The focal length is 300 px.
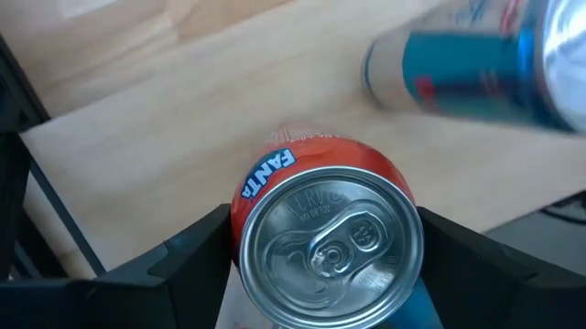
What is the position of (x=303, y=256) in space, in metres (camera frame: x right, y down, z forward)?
(0.002, 0.025, 0.085)

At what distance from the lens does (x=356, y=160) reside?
0.085 metres

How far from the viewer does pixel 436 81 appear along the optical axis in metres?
0.116

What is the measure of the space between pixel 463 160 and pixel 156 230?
22.2 centimetres

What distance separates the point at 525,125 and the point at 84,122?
0.724ft

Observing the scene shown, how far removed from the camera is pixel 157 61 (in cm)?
21.9

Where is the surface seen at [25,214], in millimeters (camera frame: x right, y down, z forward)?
(-213, 37, 231)

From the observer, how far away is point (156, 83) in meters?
0.181

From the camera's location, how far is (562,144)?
0.218m

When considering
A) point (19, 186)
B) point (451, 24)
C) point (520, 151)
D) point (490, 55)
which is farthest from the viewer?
point (520, 151)

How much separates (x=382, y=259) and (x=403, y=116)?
0.138 m

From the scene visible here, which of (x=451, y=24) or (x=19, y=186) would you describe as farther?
(x=19, y=186)

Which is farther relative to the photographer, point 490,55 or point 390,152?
point 390,152

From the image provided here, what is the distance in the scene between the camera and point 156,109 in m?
0.184

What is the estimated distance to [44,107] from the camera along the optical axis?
0.219 m

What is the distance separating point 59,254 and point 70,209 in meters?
0.083

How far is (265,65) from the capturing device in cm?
18.4
